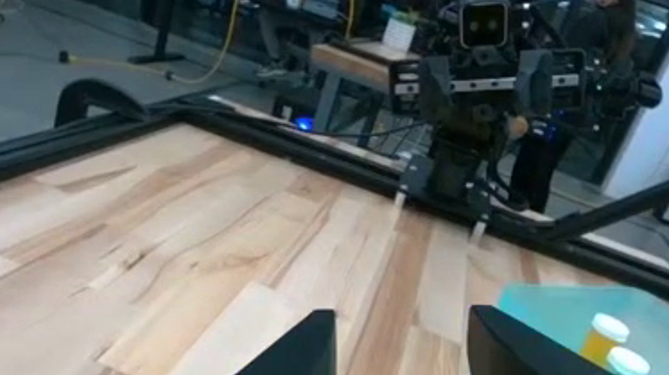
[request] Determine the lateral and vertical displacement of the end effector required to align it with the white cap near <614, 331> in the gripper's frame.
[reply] Right 19.2 centimetres and down 16.5 centimetres
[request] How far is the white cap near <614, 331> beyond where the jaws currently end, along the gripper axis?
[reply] Around 29.2 centimetres
